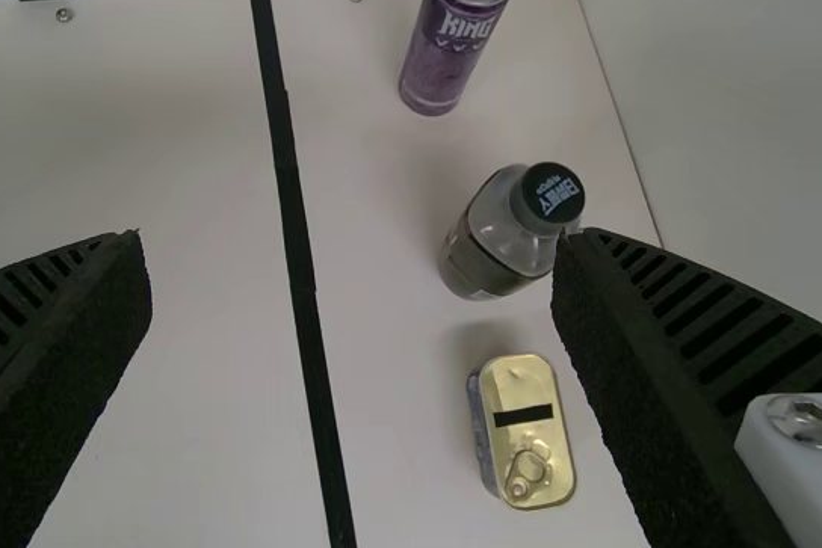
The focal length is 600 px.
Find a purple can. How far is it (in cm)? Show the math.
Pixel: (454, 29)
Endpoints: (419, 12), (485, 45)
Size in pixels = sqrt((485 - 419)^2 + (45 - 12)^2) = 74 px
Actual size ≈ 5.3 cm
Distance = focal length * actual size / size in pixels = 600 * 5.3 / 74 = 43.0 cm
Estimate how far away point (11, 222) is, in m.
0.45
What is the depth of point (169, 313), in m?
0.44
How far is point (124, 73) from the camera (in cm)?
49.9
